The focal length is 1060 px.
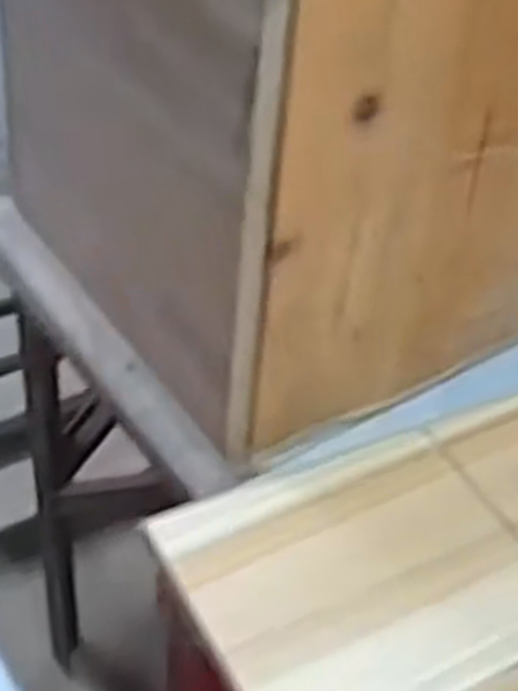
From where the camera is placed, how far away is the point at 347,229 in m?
0.641

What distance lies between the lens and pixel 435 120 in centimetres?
62.6

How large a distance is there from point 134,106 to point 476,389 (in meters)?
0.339

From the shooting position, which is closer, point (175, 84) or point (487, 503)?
point (175, 84)

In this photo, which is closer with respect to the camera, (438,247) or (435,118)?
(435,118)

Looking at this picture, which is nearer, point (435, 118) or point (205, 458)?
point (435, 118)

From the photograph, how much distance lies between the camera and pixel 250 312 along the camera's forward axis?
65.8 centimetres

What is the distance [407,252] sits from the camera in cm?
70.2

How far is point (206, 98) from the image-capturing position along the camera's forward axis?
0.594 m

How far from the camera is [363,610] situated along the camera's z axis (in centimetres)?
64.1

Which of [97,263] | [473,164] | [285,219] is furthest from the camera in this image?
[97,263]

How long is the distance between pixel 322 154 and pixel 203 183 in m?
0.084

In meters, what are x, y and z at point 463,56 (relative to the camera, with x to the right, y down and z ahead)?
(0.120, -0.171, 0.606)

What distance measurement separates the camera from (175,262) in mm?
712

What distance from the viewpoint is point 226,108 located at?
0.581m

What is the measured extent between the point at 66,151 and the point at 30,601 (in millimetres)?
795

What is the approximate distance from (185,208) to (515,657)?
331 mm

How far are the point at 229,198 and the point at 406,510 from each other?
237 millimetres

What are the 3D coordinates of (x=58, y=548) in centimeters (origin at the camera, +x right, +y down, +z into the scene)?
(-21.9, 22.1, 124.6)

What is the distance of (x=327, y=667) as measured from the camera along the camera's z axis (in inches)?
24.03

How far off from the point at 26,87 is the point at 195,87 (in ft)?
0.870

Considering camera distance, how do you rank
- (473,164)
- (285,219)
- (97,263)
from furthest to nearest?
(97,263)
(473,164)
(285,219)

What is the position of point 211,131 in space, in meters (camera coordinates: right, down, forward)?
(-0.027, -0.122, 0.604)
